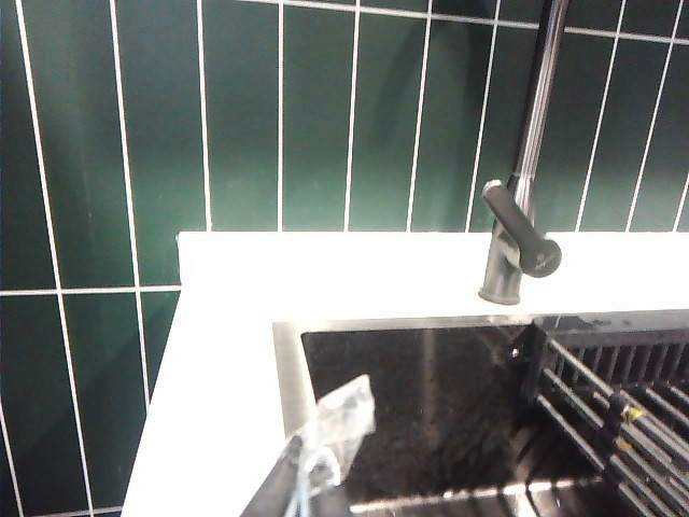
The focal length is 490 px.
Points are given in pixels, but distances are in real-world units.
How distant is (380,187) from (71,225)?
327 mm

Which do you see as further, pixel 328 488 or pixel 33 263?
pixel 33 263

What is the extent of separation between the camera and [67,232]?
50.2cm

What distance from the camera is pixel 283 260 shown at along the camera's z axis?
1.808ft

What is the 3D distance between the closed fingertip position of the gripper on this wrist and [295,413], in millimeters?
244

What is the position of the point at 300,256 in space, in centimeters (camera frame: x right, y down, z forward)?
(-6.0, -0.3, 55.4)

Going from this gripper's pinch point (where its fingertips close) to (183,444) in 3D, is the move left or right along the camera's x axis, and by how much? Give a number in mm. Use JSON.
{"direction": "left", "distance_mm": 93}

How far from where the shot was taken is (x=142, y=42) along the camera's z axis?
18.21 inches

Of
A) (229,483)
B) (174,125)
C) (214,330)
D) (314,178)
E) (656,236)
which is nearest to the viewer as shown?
(229,483)

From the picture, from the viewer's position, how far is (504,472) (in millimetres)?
540

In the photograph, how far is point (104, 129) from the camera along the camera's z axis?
0.479 m

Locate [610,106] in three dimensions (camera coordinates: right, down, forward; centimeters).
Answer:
(31.0, -18.5, 59.2)

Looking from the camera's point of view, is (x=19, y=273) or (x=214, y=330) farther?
(x=19, y=273)

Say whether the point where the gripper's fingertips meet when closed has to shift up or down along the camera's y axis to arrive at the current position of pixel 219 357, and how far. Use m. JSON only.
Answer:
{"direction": "down", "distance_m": 0.040}

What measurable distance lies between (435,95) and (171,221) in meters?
0.317

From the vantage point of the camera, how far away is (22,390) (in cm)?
54.3

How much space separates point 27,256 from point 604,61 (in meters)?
0.669

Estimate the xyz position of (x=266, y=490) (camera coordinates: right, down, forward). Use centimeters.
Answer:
(-1.4, 3.8, 8.0)

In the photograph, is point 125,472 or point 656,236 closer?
point 125,472

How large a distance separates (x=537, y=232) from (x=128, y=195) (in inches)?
16.06

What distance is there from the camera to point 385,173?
0.556 meters

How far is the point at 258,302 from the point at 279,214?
104 millimetres

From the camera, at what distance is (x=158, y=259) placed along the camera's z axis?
53.0 centimetres

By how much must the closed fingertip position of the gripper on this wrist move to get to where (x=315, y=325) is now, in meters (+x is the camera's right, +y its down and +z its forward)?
(-0.026, 0.023, 0.356)

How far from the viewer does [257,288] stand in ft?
1.756

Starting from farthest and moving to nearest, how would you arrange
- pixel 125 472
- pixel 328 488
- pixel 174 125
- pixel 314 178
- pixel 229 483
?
1. pixel 125 472
2. pixel 314 178
3. pixel 174 125
4. pixel 229 483
5. pixel 328 488

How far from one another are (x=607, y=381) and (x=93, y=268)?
54.9 cm
